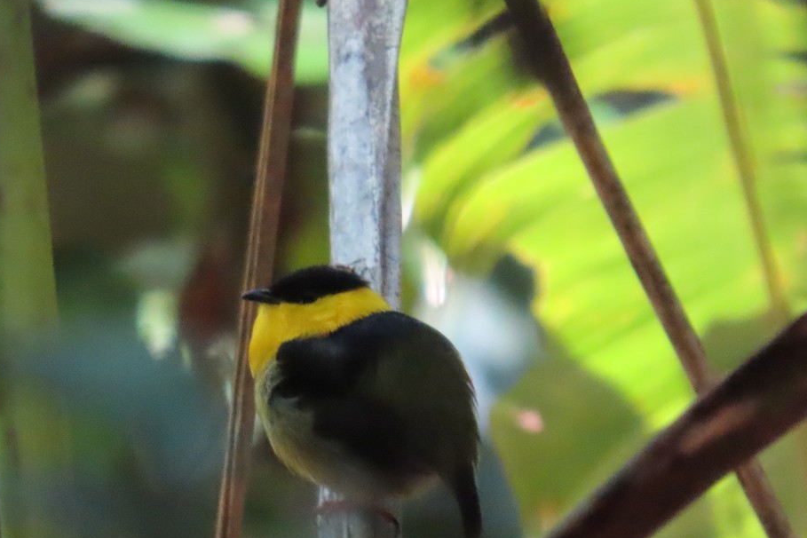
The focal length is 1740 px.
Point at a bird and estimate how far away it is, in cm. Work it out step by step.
Pixel: (361, 392)
Edge pixels: (259, 288), (478, 535)
Apparent size = sqrt((478 - 259)**2 + (535 - 288)**2) = 330 px
Physical size ~ 9.3 cm
Distance from the camera = focal length * physical size / apparent size = 1740 * 9.3 / 330 = 49.0 cm
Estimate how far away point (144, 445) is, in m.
0.280
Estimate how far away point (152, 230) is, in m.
0.530
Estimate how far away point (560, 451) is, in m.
0.578
